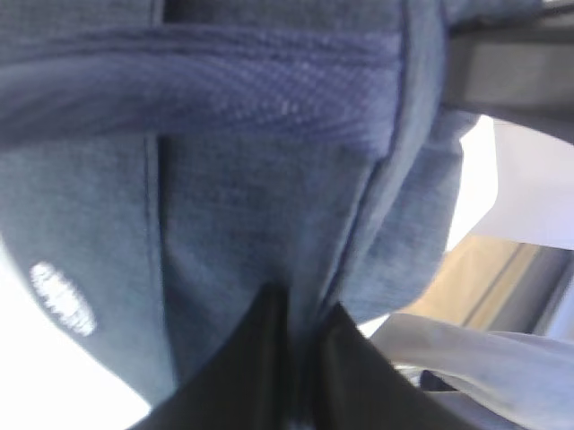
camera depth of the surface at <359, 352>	0.083 meters
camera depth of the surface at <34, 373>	0.254 meters
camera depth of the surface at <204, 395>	0.070 meters
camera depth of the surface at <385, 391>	0.070 meters
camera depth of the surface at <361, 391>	0.071 meters
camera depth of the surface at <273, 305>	0.102 meters
